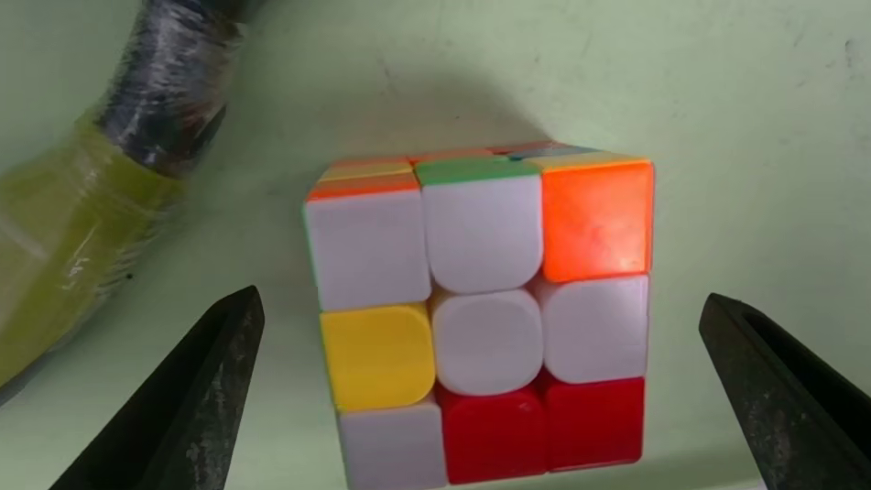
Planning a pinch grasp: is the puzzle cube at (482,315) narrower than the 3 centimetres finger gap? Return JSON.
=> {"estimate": true}
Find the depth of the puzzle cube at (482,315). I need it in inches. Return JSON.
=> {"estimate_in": 3.8}
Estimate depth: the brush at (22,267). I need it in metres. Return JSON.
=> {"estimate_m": 0.112}
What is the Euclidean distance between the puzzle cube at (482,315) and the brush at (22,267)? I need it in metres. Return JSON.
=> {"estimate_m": 0.089}
